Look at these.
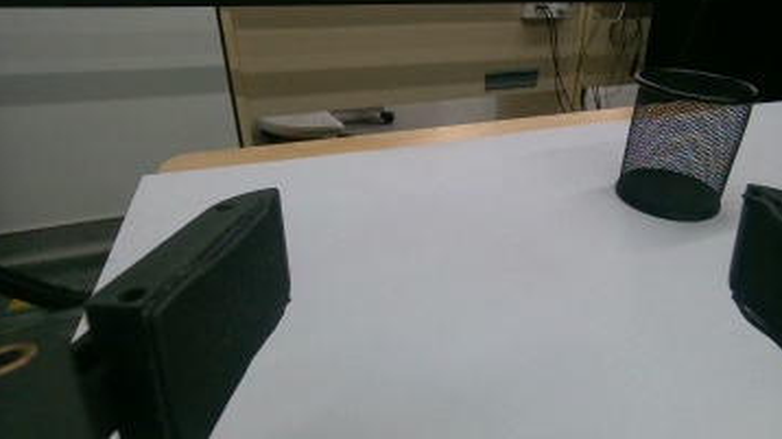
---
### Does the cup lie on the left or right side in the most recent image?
right

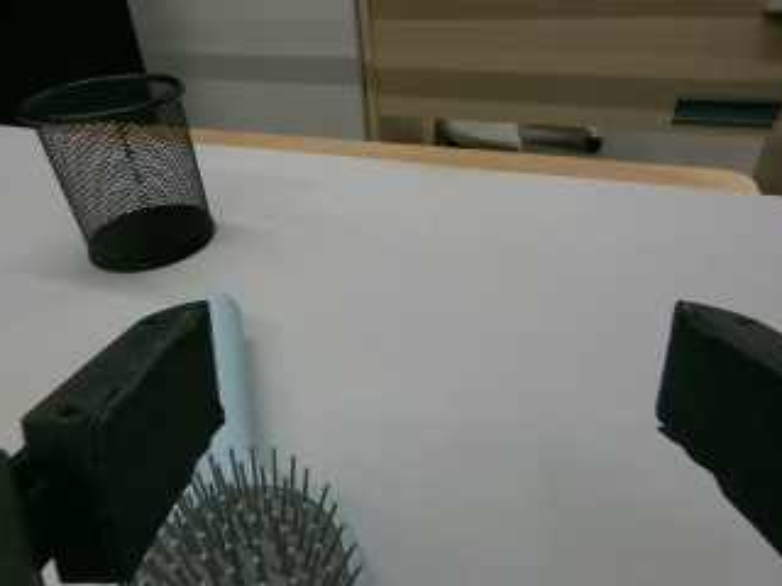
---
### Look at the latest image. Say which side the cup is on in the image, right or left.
left

